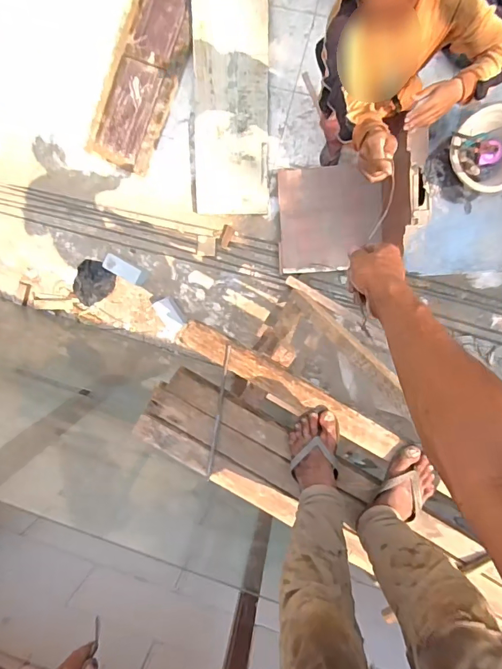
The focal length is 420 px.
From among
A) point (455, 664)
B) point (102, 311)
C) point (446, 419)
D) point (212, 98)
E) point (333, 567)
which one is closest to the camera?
point (446, 419)

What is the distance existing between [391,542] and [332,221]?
183.5cm

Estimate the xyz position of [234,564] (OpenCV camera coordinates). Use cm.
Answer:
(-7.8, 110.1, 201.8)

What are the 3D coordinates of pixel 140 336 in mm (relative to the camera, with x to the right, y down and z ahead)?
(-700, 15, 2668)

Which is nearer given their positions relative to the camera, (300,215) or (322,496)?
(322,496)

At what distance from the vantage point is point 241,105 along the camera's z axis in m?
2.241

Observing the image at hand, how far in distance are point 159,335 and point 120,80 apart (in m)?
1.495

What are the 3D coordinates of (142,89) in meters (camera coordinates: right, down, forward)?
(-0.622, -1.404, 2.416)

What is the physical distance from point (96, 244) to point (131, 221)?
0.290 metres

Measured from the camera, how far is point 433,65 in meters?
2.146

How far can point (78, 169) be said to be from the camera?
2609 millimetres

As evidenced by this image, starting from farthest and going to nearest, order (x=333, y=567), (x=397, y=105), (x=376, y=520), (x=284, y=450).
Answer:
(x=397, y=105) → (x=284, y=450) → (x=376, y=520) → (x=333, y=567)

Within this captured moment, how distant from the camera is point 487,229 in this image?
152.3 cm

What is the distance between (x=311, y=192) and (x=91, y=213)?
1.389m

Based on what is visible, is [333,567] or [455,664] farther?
[333,567]

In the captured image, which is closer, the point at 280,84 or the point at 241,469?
the point at 241,469

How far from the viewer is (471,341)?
2384mm

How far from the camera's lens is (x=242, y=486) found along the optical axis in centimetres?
101.8

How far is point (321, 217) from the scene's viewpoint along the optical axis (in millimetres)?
2298

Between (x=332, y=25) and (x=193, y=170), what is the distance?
1465mm

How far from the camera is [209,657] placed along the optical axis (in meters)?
1.540

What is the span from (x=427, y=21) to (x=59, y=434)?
7.696ft

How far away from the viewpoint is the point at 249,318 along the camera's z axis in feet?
8.451
